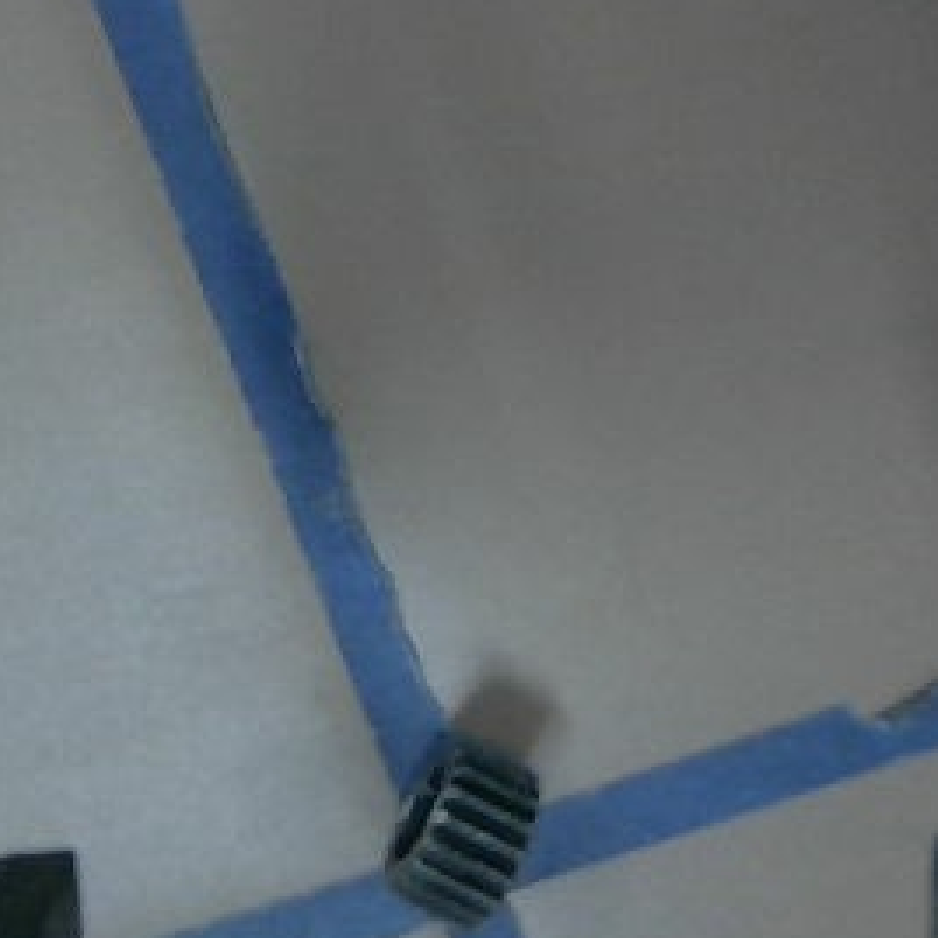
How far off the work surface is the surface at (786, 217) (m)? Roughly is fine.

0.00

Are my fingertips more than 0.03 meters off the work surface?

yep

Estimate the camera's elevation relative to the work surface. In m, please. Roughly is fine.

0.21

